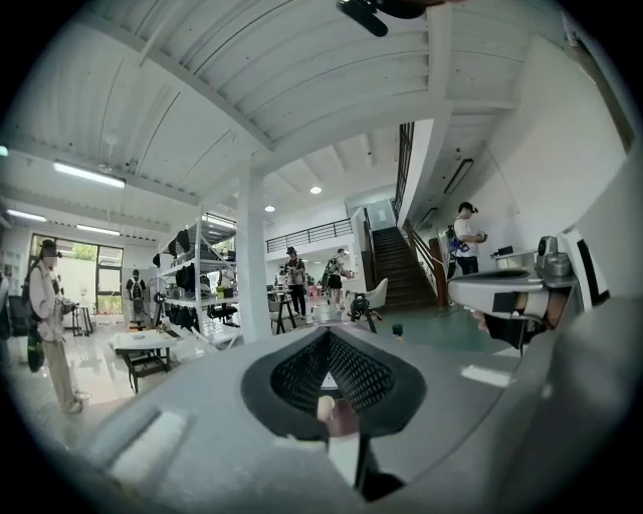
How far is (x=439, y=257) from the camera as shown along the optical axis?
2361 millimetres

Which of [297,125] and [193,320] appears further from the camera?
[297,125]

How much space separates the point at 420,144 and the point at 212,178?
3.19 m

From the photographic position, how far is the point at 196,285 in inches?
43.97

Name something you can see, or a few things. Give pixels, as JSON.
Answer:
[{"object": "staircase", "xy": [402, 266]}]

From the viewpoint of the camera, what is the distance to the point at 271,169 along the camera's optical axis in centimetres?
174.4

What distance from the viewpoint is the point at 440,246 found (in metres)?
2.39

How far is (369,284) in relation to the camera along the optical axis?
2.81 m

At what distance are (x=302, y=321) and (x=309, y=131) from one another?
3.29 metres

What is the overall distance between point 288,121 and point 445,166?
2753 mm

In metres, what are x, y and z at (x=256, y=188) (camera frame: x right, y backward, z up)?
(-0.831, -1.723, 0.815)

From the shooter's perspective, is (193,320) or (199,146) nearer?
(193,320)

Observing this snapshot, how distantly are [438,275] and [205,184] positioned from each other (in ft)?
14.19

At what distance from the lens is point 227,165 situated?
5.791 feet

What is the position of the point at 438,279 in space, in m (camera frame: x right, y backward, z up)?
(2.089, -2.331, -0.483)

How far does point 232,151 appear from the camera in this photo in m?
1.56

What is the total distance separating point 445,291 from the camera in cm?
224.8

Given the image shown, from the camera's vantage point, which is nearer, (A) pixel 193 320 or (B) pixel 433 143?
(A) pixel 193 320
